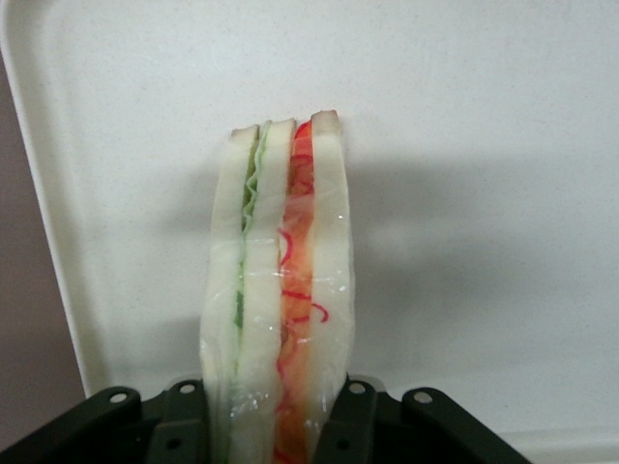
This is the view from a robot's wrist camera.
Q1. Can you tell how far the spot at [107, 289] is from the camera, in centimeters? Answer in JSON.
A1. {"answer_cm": 18.4}

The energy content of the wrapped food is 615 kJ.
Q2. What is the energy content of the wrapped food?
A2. 615 kJ

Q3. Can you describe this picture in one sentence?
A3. A black gripper's two fingers are on either side of a plastic-wrapped sandwich with green and orange-red fillings, above a white tray.

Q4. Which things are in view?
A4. Wrapped sandwich, white tray, black gripper fingers

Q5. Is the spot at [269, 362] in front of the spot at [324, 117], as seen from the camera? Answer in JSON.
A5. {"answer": true}

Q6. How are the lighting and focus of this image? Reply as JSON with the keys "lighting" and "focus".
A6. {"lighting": "dim, with soft shadows", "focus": "slightly soft"}

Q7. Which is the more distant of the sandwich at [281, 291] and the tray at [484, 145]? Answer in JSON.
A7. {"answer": "tray"}

